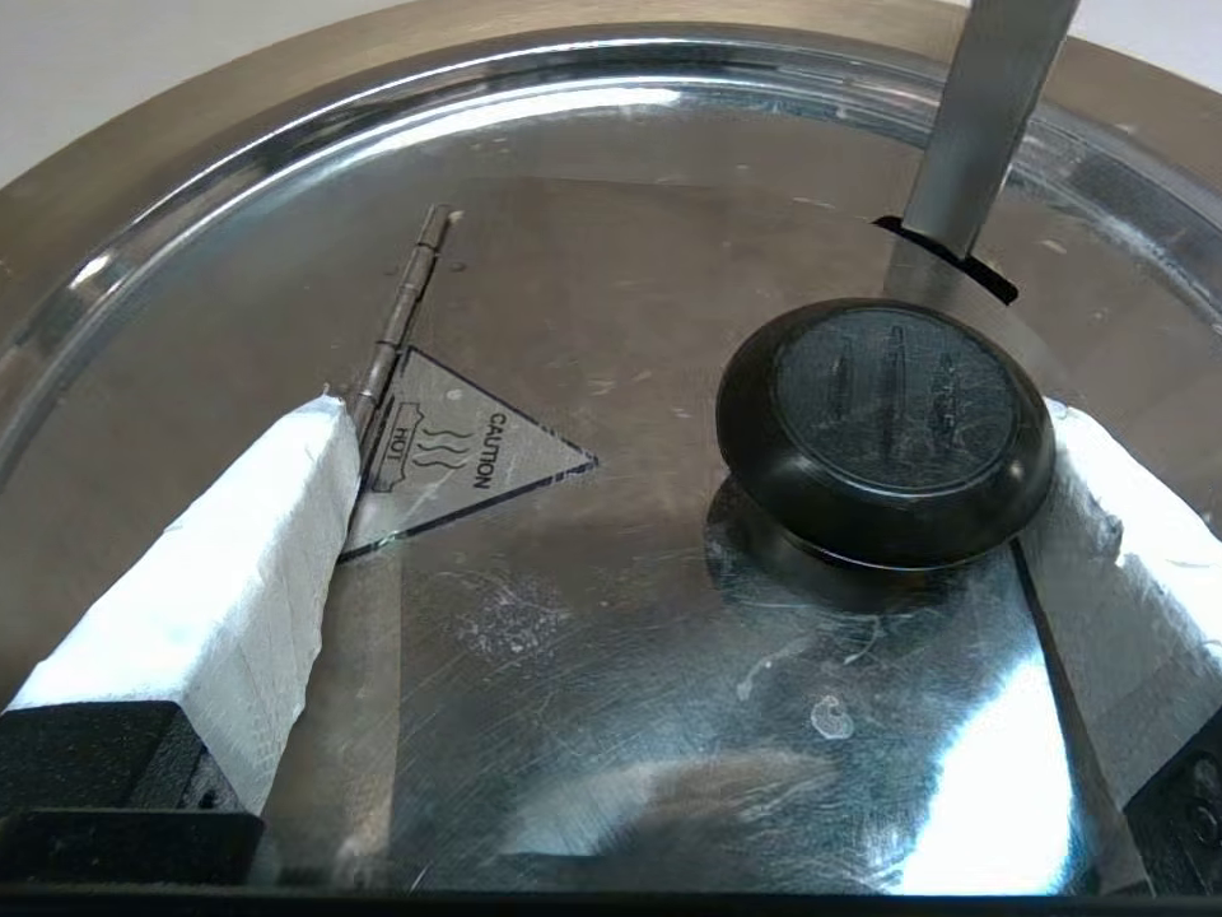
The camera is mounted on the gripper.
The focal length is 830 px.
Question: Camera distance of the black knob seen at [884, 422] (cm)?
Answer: 10.6

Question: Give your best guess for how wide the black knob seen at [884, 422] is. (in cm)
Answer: 4.5

